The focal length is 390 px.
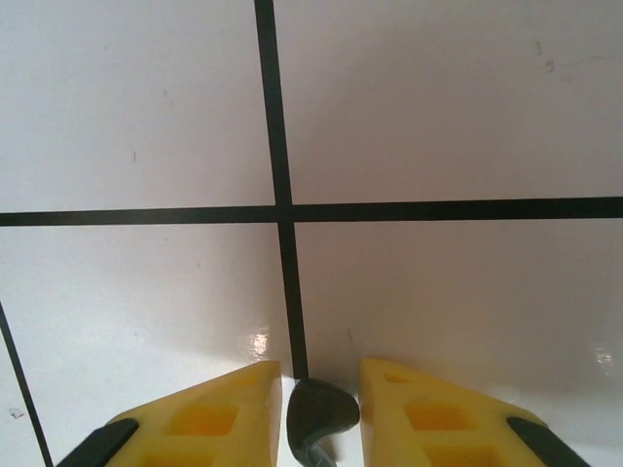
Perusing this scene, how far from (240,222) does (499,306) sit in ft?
0.195

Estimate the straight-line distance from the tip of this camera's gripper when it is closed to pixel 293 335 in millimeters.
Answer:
12

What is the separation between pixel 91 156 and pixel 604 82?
4.29 inches

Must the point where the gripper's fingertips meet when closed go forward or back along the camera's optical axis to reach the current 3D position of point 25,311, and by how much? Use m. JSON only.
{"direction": "forward", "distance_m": 0.025}

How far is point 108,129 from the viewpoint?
0.092 meters

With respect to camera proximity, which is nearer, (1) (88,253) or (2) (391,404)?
(2) (391,404)

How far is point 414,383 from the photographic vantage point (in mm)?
75

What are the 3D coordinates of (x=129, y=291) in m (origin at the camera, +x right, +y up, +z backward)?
(-0.050, -0.015, -0.105)

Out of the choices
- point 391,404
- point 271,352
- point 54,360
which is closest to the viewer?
point 391,404

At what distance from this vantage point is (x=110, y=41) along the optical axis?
8.5cm

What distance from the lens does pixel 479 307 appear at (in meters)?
0.081

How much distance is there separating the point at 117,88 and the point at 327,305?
70mm

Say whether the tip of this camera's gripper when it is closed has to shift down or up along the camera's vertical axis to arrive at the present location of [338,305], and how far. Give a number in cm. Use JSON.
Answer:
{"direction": "up", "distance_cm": 1.9}

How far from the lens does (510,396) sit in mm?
85

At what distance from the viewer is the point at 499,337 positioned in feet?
0.267

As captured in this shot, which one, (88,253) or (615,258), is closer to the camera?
(615,258)

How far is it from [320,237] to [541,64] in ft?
0.171

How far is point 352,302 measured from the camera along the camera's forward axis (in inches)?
3.47

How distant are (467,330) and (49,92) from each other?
11.3cm

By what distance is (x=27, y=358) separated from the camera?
0.408 ft

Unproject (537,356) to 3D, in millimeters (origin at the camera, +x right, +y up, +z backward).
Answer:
(48, -25, -81)

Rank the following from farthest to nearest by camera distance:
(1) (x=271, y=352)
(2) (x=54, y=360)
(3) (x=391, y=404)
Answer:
(2) (x=54, y=360) → (1) (x=271, y=352) → (3) (x=391, y=404)

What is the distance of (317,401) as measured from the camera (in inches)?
3.62

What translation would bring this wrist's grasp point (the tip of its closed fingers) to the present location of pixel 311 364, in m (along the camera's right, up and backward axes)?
(-0.002, 0.003, -0.003)

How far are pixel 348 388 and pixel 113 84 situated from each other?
0.092m

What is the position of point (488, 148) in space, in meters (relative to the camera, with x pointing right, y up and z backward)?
(0.033, 0.017, -0.072)
